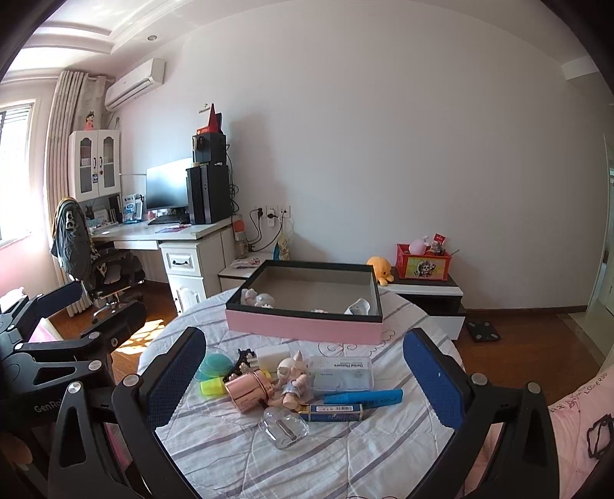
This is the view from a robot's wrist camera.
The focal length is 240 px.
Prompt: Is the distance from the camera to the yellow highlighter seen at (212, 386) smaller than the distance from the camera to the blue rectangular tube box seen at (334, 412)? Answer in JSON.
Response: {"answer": false}

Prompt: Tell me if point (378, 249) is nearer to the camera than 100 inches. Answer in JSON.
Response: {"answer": true}

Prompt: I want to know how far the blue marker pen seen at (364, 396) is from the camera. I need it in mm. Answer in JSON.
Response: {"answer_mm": 259}

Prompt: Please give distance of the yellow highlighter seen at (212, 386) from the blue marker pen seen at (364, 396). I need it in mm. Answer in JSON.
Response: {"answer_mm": 206}

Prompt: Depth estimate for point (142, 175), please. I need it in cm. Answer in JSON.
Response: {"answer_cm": 177.9}

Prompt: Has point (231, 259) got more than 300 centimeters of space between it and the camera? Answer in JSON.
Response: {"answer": false}

